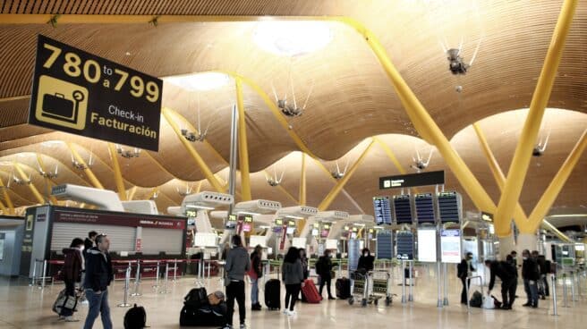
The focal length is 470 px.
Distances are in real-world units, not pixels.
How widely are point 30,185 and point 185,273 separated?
46.1 metres

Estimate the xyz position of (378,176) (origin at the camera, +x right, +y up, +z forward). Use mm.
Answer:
(8965, -1281, 50219)

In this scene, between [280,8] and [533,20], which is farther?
[533,20]

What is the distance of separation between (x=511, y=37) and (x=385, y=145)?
22.3 meters

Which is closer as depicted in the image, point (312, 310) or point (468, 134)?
point (312, 310)

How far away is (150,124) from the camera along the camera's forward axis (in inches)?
316

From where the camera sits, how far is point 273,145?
3581 centimetres

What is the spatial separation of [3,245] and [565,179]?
26869mm

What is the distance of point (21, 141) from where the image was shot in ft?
115

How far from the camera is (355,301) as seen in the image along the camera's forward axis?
512 inches

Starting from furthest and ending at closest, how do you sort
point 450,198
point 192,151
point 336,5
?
1. point 192,151
2. point 336,5
3. point 450,198

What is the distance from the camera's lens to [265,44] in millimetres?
23875

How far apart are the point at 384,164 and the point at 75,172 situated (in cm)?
3357

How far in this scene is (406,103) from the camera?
62.8 ft

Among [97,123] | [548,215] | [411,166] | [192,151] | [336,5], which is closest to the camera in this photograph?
[97,123]

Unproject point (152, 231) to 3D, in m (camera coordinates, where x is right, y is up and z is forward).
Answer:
(-6.29, -2.97, 21.12)

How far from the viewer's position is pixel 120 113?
7484mm

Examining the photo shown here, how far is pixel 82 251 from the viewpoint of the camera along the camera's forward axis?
1062cm

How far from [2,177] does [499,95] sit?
62717 mm

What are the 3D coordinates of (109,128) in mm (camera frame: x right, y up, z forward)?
(-2814, 555, 7250)

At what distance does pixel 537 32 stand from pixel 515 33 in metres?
0.76

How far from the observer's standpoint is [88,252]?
6652 millimetres

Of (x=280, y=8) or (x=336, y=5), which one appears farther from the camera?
(x=336, y=5)
